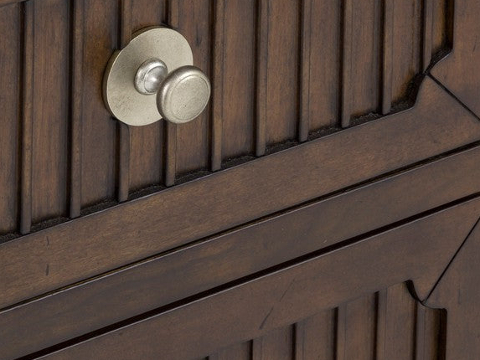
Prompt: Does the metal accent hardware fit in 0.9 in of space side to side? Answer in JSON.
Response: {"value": false}

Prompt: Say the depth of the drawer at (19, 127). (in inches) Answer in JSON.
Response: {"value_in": 39.0}

